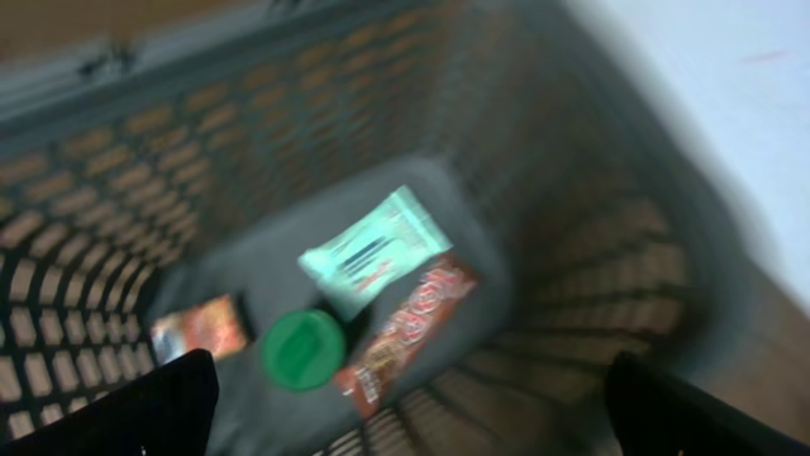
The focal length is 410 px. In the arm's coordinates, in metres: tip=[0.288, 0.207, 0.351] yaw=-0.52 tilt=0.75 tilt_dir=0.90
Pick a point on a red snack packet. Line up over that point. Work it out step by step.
Red snack packet: at (363, 380)
Where the gripper would land: (360, 355)
Gap right in the picture ≈ 0.004 m
Gap up in the picture ≈ -0.024 m
Picture right, in the arm's axes = (cos(yaw), sin(yaw)) = (cos(-0.52), sin(-0.52)) = (0.868, -0.497)
Picture up, in the arm's axes = (-sin(yaw), cos(yaw)) = (0.497, 0.868)
Move = gap right * picture right + gap up * picture up = 0.004 * (0.868, -0.497) + (-0.024) * (0.497, 0.868) = (-0.008, -0.023) m
Target = tip + move = (0.288, 0.207) + (-0.008, -0.023) = (0.280, 0.184) m
Length of the move = sqrt((-0.008)^2 + (-0.023)^2) = 0.024 m
Lined up to begin with (within 0.02 m)? 0.024 >= 0.02, so no
